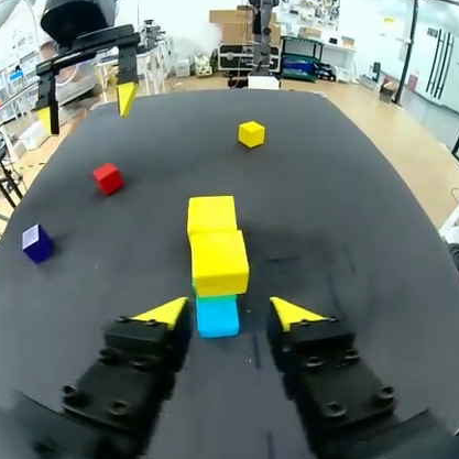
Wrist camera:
- width (the yellow cube at column 219, row 257): 3.0 centimeters
- depth reading for the red cube at column 109, row 177: 27.5 centimeters
- more distant of the small purple cube at column 37, row 246 / the yellow cube at column 219, row 257: The small purple cube
- distance from camera to the blue cube at column 216, row 313: 16.1 centimeters
